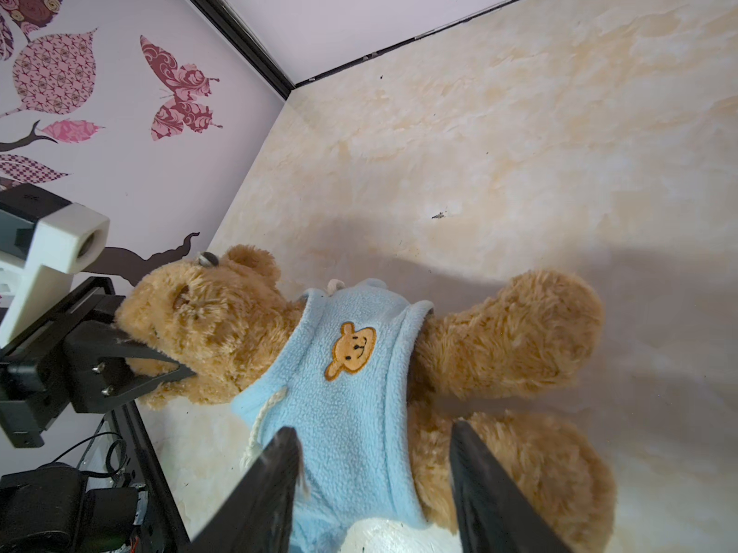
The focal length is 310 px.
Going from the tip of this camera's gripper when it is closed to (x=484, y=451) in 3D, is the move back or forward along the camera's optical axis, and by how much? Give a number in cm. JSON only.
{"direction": "back", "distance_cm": 1.7}

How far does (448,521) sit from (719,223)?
0.230m

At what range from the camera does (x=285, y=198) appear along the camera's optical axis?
54.5 cm

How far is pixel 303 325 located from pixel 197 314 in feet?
0.215

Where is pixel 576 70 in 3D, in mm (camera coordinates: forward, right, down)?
(287, 199, -185)

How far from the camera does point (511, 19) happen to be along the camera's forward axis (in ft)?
1.214

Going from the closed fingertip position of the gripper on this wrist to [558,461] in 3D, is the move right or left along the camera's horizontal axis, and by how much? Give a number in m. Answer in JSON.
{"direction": "right", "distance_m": 0.080}

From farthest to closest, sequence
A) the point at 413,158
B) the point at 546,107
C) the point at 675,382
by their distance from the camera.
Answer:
the point at 413,158 → the point at 546,107 → the point at 675,382

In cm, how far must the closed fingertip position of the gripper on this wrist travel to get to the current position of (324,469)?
8.6

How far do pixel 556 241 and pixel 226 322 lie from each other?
24.8cm

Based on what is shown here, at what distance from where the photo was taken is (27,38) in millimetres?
486

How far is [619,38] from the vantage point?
0.273 metres

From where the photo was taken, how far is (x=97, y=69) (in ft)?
1.802

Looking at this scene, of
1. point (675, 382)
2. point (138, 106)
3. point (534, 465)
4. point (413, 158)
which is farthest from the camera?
point (138, 106)

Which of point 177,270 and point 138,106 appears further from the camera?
point 138,106

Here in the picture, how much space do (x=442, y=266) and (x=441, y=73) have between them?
27.8 cm

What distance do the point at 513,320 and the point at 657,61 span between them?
261mm

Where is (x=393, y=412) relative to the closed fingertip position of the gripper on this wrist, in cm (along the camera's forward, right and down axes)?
(6.5, 1.3, 1.8)

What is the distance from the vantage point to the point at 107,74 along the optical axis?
1.835 feet

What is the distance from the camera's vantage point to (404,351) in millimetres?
174

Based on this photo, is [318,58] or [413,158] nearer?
[413,158]

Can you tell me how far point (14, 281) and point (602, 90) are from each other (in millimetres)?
460

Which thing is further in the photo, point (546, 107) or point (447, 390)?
point (546, 107)

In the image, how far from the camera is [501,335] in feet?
0.544

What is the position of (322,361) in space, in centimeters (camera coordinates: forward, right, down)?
(19.2, -2.9, 4.8)

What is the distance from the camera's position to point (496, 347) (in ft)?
0.550

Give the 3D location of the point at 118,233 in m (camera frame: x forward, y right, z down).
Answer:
(0.617, -0.495, -0.081)
